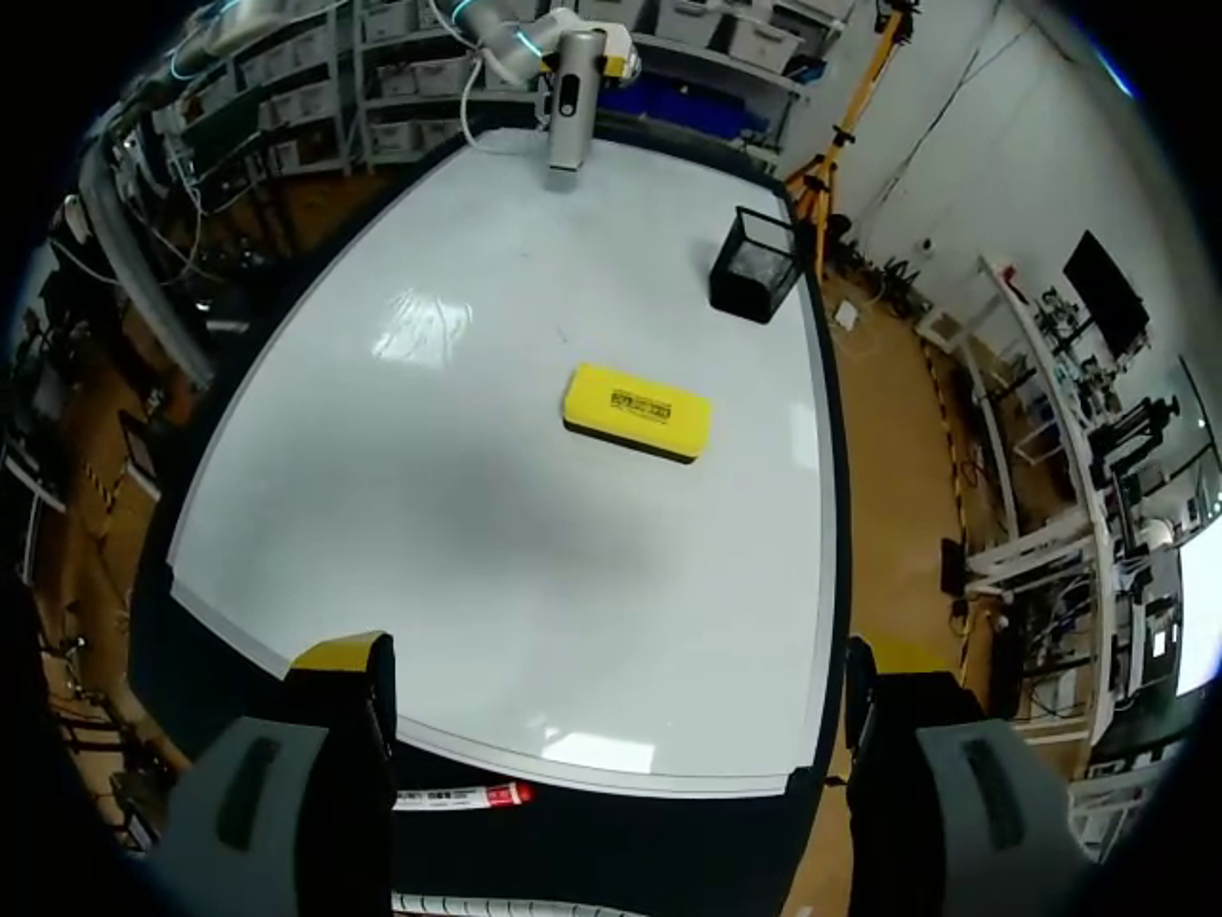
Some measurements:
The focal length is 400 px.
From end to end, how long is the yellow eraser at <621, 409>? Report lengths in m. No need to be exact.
0.11
